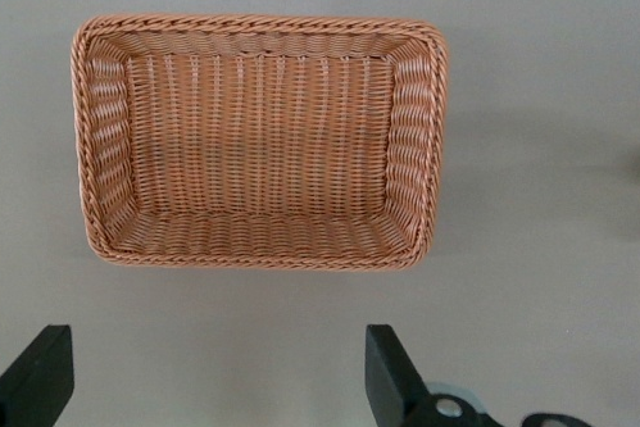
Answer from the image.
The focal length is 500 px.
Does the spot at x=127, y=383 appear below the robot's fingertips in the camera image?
Yes.
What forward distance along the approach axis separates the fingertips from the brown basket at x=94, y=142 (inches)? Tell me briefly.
Approximately 12.5 in.
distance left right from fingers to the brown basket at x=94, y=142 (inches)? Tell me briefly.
Probably 5.6 in left.
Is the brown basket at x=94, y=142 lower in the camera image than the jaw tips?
No.
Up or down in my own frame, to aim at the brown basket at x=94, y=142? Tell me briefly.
Looks like up.
